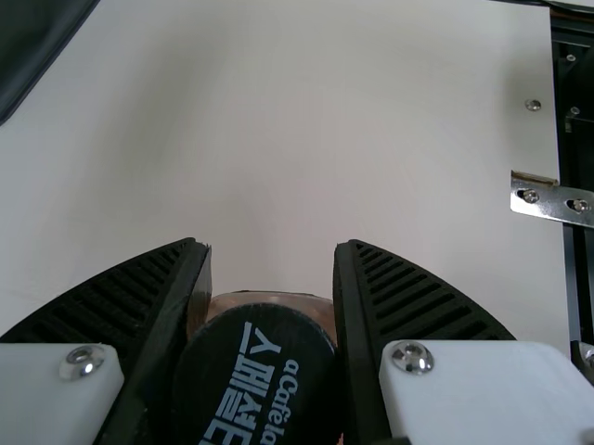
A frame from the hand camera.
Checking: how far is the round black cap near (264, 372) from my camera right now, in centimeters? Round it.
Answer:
It's roughly 8 cm from the lens.
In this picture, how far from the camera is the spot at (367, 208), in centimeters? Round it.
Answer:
Roughly 28 cm.
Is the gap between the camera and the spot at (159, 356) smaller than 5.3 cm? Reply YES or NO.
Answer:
NO
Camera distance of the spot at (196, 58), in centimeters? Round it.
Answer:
Depth: 34 cm.
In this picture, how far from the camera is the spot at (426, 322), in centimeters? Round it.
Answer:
The spot at (426, 322) sits about 8 cm away.
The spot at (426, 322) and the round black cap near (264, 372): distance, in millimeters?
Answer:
It comes to 38 mm.
